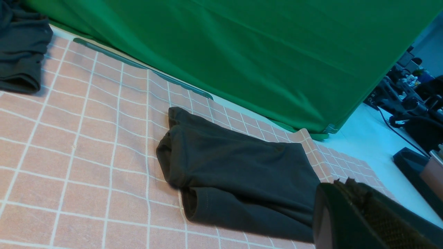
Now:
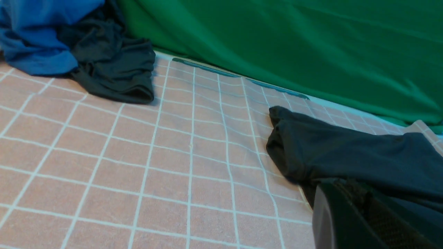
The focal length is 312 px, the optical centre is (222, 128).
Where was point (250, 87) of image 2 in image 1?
[155, 82]
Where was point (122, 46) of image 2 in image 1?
[11, 21]
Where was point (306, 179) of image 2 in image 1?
[185, 186]
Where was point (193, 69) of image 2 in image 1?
[96, 54]
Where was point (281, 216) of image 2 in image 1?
[152, 224]
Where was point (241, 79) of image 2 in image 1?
[147, 71]
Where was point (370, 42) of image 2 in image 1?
[272, 55]
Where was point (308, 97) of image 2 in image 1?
[212, 97]
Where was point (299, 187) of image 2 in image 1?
[179, 193]
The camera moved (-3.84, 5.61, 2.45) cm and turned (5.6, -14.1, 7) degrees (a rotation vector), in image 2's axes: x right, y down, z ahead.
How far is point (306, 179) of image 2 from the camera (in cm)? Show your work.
Match in image 1: (185, 186)
Lens distortion: small
Without the rotation = (185, 186) rotated by (-5.6, 14.1, -7) degrees = (272, 218)
Disparity in y = 218 - 179 = 39 px
Pixels from centre = 218 - 128 = 90 px
Depth = (focal length * move down - pixels from centre * move ahead) / disparity = (312 * 5.61 - 90 * 2.45) / 39 = (1750.32 - 220.5) / 39 = 1529.82 / 39 = 39.2 cm
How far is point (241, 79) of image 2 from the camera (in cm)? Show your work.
Match in image 1: (147, 71)
Lens distortion: small
Without the rotation = (147, 71) rotated by (-5.6, 14.1, -7) degrees = (221, 108)
Disparity in y = 108 - 79 = 29 px
Pixels from centre = 108 - 128 = -20 px
Depth = (focal length * move down - pixels from centre * move ahead) / disparity = (312 * 5.61 - (-20) * 2.45) / 29 = (1750.32 - (-49)) / 29 = 1799.32 / 29 = 62.0 cm
